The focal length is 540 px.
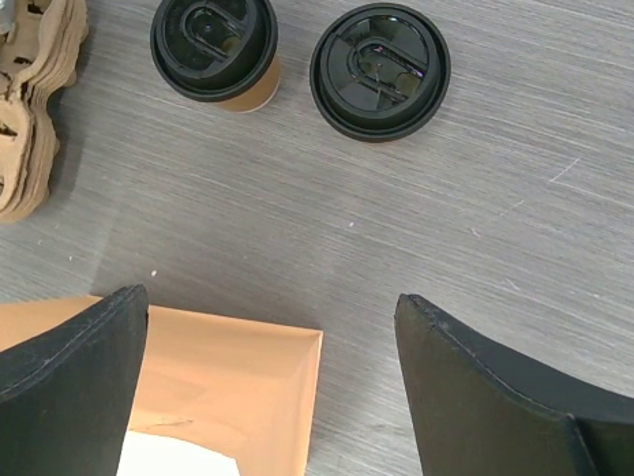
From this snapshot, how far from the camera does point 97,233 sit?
0.459 m

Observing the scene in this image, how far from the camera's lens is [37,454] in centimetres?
8.0

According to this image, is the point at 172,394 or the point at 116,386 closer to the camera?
the point at 116,386

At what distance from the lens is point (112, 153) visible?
461mm

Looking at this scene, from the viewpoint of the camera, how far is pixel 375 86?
0.337m

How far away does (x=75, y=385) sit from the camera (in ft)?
0.310

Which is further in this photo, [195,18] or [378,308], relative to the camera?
[378,308]

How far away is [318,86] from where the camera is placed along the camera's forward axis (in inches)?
13.92

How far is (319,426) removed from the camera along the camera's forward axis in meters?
0.432

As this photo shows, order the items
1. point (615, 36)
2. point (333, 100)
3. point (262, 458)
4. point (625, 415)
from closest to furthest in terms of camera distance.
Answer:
point (625, 415)
point (262, 458)
point (333, 100)
point (615, 36)

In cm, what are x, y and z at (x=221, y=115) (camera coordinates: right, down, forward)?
(-8.2, -10.5, 45.1)

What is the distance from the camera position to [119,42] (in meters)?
0.464

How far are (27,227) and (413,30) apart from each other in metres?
0.369

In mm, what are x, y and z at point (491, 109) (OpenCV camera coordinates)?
(136, -100, 426)

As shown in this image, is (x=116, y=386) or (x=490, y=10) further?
(x=490, y=10)

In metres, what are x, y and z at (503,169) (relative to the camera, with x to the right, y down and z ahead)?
(0.144, -0.053, 0.424)

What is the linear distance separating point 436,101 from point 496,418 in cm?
28.7

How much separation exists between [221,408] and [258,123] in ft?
0.962

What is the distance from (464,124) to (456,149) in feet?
0.067

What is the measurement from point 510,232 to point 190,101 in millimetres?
284

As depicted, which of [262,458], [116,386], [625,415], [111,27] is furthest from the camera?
[111,27]

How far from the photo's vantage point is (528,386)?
0.083m

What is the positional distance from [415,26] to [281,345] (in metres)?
0.219
